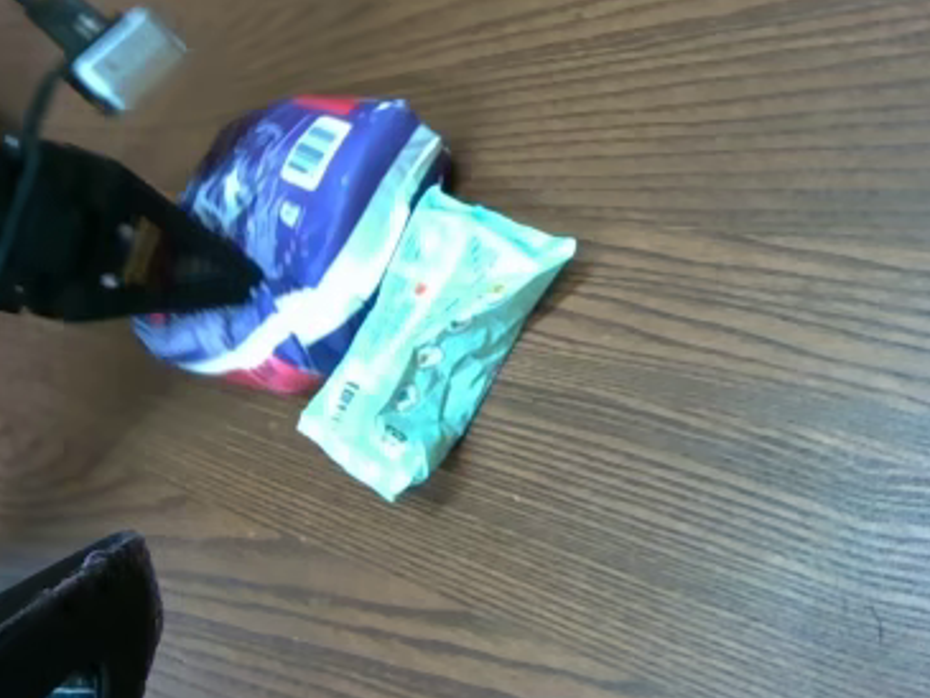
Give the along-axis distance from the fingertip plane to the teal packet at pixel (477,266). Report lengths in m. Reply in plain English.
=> Ignoring sideways offset, the teal packet at pixel (477,266) is ahead of the fingertips along the gripper's pointing direction by 0.231 m.
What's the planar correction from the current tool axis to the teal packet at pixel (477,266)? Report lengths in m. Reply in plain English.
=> To center the teal packet at pixel (477,266) on the tool axis, the gripper moves 0.028 m to the left and 0.061 m down.
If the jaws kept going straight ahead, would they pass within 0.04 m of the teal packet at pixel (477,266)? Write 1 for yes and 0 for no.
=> 0
